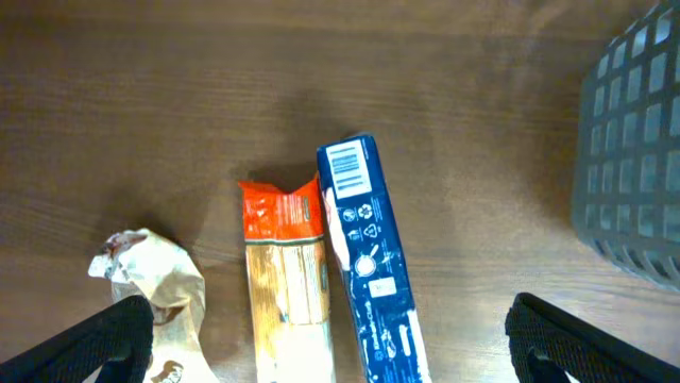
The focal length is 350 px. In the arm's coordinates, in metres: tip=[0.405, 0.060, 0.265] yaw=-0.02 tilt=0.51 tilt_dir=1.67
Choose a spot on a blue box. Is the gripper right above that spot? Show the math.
Blue box: at (362, 223)
Going straight down, the gripper lands at: (355, 243)
Gap right in the image ≈ 0.006 m
Gap up in the image ≈ 0.017 m
Image right, in the arm's axes = (cos(yaw), sin(yaw)) = (cos(-0.02), sin(-0.02)) = (1.000, -0.020)
Image up, in the arm's axes = (-sin(yaw), cos(yaw)) = (0.020, 1.000)
Move = gap right × image right + gap up × image up = 0.006 × (1.000, -0.020) + 0.017 × (0.020, 1.000) = (0.006, 0.017) m
Goal = tip + move = (0.405, 0.060) + (0.006, 0.017) = (0.411, 0.077) m
Distance to move = √(0.006² + 0.017²) = 0.018 m
Lined up (within 0.02 m)? 0.018 < 0.02, so yes
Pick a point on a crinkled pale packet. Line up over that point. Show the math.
Crinkled pale packet: at (150, 269)
Going straight down, the gripper lands at: (355, 243)
Gap right in the image ≈ -0.205 m
Gap up in the image ≈ -0.033 m
Image right, in the arm's axes = (cos(yaw), sin(yaw)) = (cos(-0.02), sin(-0.02)) = (1.000, -0.020)
Image up, in the arm's axes = (-sin(yaw), cos(yaw)) = (0.020, 1.000)
Move = gap right × image right + gap up × image up = -0.205 × (1.000, -0.020) + (-0.033) × (0.020, 1.000) = (-0.206, -0.029) m
Goal = tip + move = (0.405, 0.060) + (-0.206, -0.029) = (0.199, 0.031) m
Distance to move = √((-0.206)² + (-0.029)²) = 0.208 m
Lined up before the move (within 0.02 m)? 0.208 ≥ 0.02, so no
